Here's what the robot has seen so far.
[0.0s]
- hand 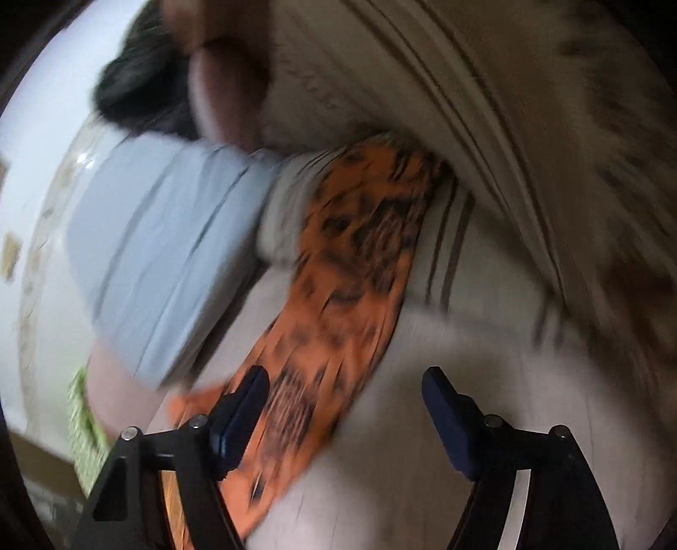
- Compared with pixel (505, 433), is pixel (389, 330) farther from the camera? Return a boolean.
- True
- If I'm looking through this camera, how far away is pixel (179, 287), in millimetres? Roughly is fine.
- 254 mm.
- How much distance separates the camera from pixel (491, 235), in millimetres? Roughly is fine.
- 149 mm.
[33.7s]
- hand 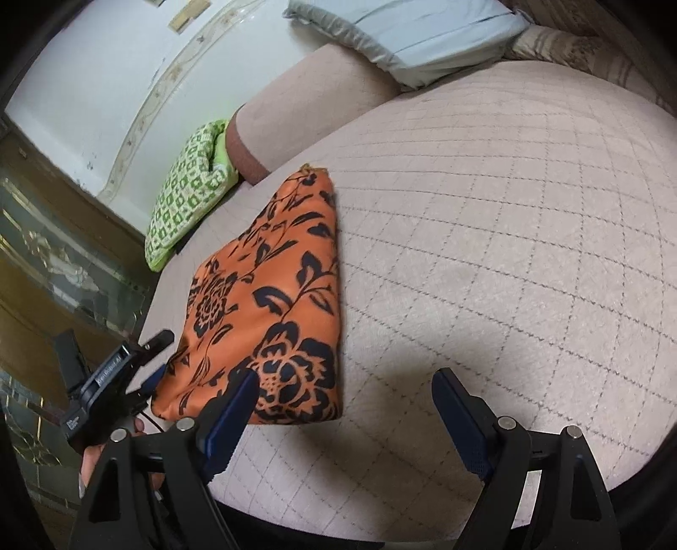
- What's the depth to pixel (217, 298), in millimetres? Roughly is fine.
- 253 mm.
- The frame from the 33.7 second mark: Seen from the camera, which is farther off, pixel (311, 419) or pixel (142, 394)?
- Pixel (142, 394).
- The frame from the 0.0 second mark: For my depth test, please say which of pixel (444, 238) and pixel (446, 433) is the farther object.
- Pixel (444, 238).
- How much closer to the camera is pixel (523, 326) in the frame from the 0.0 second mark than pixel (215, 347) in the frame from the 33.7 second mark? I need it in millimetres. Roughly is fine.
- 71 mm.
